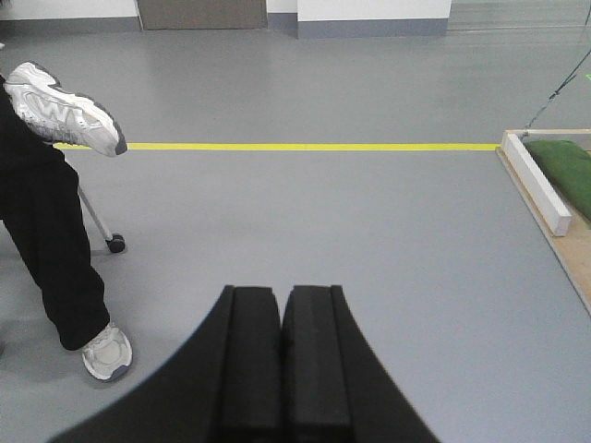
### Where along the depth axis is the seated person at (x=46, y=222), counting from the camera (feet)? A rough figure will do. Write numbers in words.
Three feet.

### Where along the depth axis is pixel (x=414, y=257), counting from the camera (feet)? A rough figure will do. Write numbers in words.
Five feet.

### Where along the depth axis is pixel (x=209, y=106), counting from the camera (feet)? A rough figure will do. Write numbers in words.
Eight feet.

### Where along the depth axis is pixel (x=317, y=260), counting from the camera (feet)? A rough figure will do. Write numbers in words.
Five feet.

